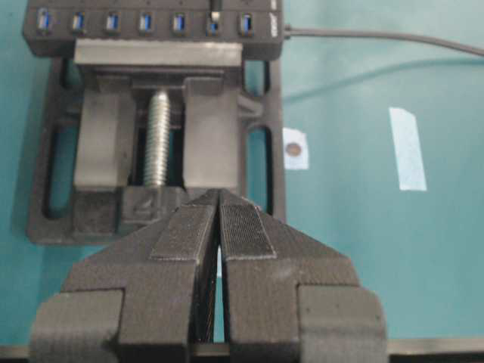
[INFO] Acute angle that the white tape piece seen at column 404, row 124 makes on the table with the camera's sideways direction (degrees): 89
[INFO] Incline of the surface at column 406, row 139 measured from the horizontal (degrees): 0
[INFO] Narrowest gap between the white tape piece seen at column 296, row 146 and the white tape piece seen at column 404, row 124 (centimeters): 5.9
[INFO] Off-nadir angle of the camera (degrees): 21
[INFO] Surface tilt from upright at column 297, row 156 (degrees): 89
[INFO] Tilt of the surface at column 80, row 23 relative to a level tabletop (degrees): 2
